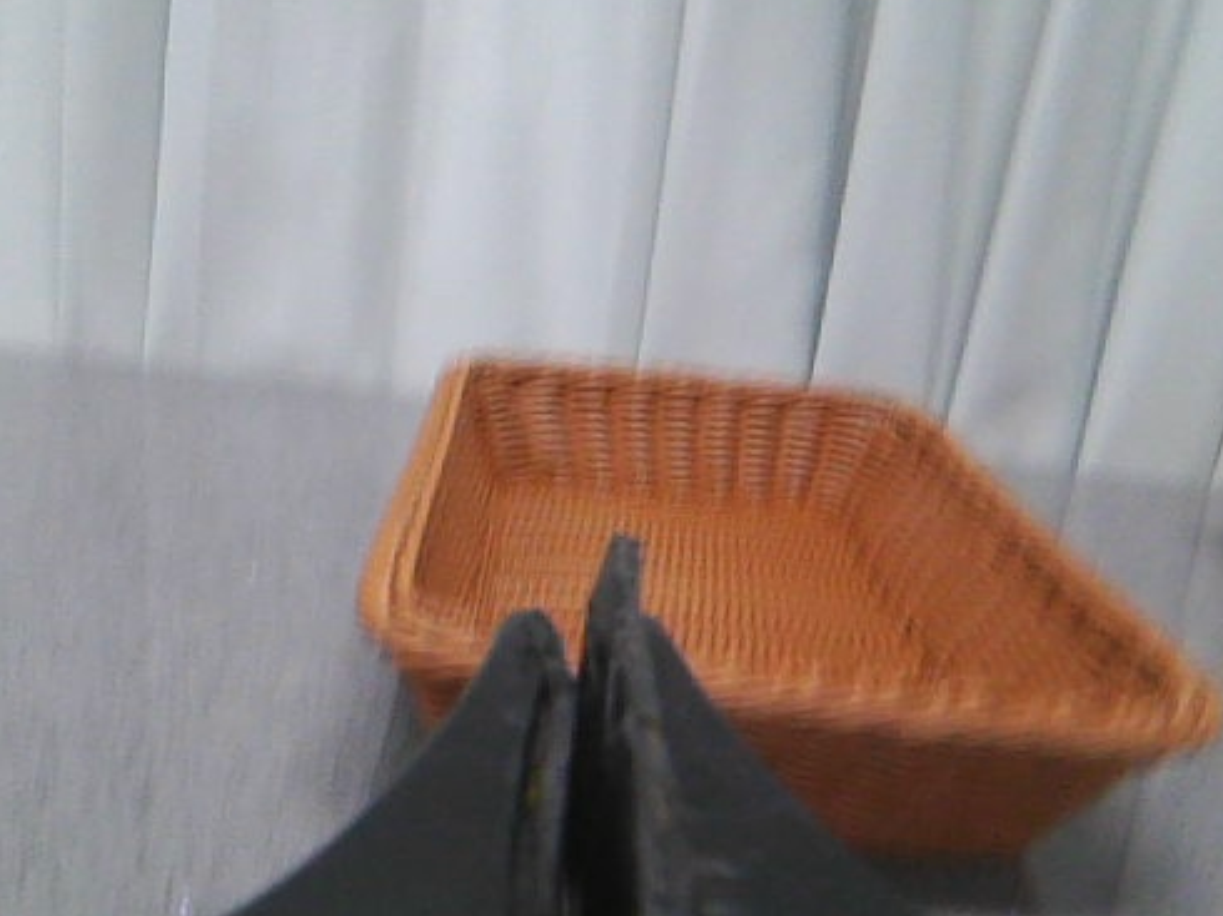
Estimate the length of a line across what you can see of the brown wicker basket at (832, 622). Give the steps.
Actual size ≈ 25.7 cm
Edges: (403, 484), (1217, 724)
Size in the image = sqrt((1217 - 403)^2 + (724 - 484)^2) = 849 px
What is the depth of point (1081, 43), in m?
0.750
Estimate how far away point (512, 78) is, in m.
0.749
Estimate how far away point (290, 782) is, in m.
0.361
